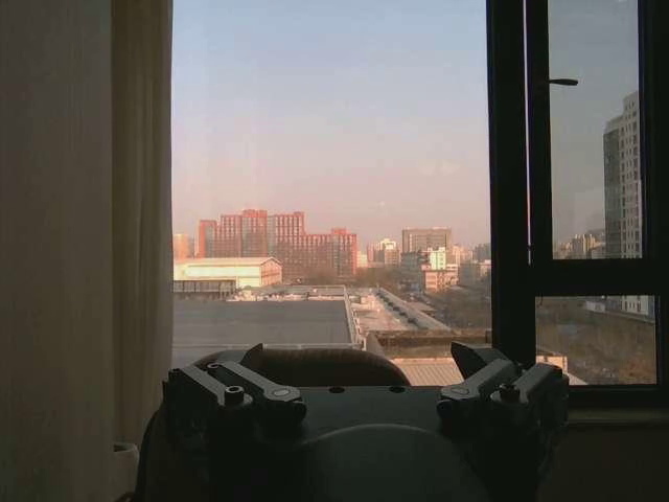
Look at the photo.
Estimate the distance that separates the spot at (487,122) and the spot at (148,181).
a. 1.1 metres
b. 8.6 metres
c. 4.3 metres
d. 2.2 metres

a

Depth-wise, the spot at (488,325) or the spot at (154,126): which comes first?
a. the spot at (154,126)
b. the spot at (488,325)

a

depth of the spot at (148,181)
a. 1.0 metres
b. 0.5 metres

a

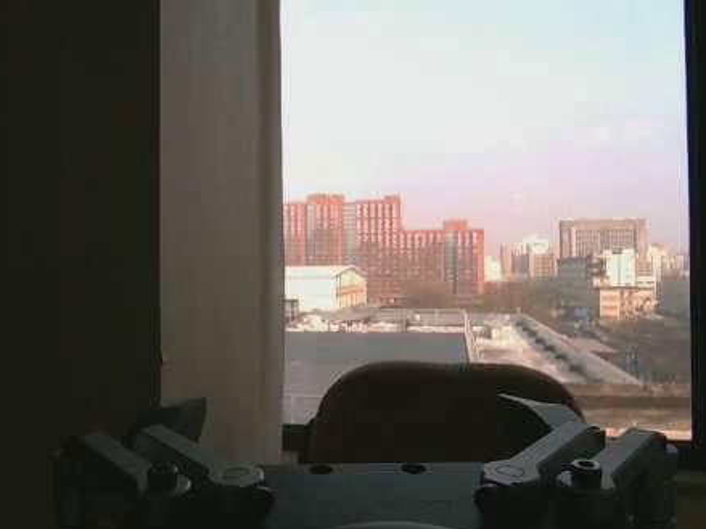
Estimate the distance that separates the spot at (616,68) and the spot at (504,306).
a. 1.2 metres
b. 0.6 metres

b

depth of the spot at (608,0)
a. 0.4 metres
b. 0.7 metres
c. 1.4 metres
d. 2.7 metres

c

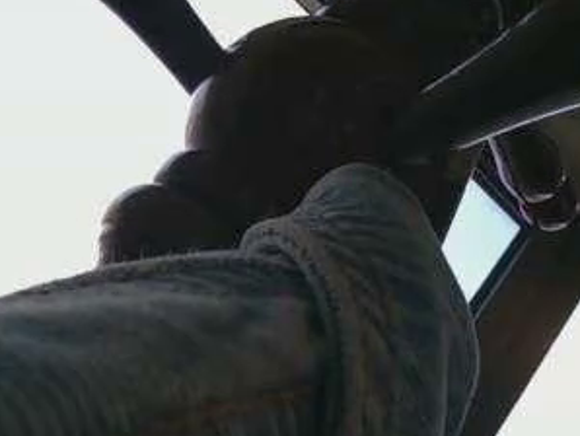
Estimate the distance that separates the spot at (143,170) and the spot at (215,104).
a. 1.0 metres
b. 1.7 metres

a

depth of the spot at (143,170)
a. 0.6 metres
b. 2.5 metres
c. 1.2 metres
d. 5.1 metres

c

